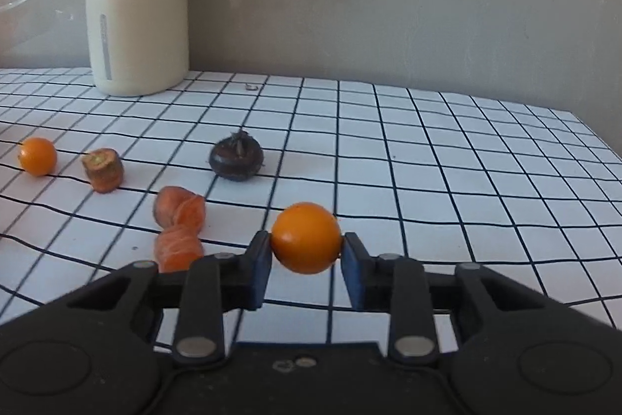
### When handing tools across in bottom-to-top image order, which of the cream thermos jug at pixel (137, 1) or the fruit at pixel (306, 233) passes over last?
The cream thermos jug.

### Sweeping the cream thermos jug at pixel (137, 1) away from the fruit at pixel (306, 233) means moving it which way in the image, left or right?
Left.

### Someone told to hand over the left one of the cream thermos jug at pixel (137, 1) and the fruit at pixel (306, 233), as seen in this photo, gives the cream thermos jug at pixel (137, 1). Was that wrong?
No.

